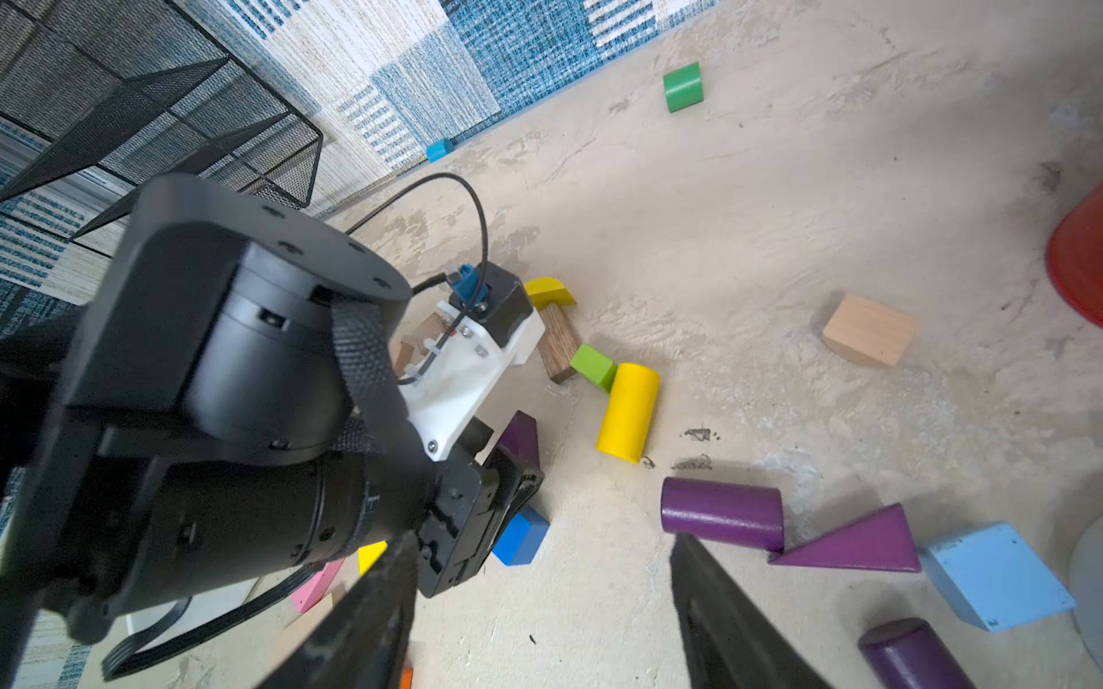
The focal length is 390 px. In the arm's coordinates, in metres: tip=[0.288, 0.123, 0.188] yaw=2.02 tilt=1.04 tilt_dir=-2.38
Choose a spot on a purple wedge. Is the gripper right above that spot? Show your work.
Purple wedge: at (859, 543)
Going straight down, the gripper lands at: (682, 568)
Error right in the image ≈ 0.086 m
Error up in the image ≈ 0.010 m
Image right, in the arm's axes = (cos(yaw), sin(yaw)) = (cos(2.02), sin(2.02)) = (-0.434, 0.901)
Image up, in the arm's axes = (-sin(yaw), cos(yaw)) = (-0.901, -0.434)
Move = error right × image right + error up × image up = 0.086 × (-0.434, 0.901) + 0.010 × (-0.901, -0.434) = (-0.046, 0.073) m
Target = tip + move = (0.288, 0.123) + (-0.046, 0.073) = (0.242, 0.196) m
Distance to move = √((-0.046)² + 0.073²) = 0.086 m
Lined up (within 0.02 m)? 0.086 ≥ 0.02, so no
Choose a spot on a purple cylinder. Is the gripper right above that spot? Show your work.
Purple cylinder: at (722, 513)
Going straight down, the gripper lands at: (682, 568)
Error right in the image ≈ 0.030 m
Error up in the image ≈ 0.025 m
Image right, in the arm's axes = (cos(yaw), sin(yaw)) = (cos(2.02), sin(2.02)) = (-0.434, 0.901)
Image up, in the arm's axes = (-sin(yaw), cos(yaw)) = (-0.901, -0.434)
Move = error right × image right + error up × image up = 0.030 × (-0.434, 0.901) + 0.025 × (-0.901, -0.434) = (-0.036, 0.016) m
Target = tip + move = (0.288, 0.123) + (-0.036, 0.016) = (0.252, 0.139) m
Distance to move = √((-0.036)² + 0.016²) = 0.039 m
Lined up (within 0.02 m)? 0.039 ≥ 0.02, so no
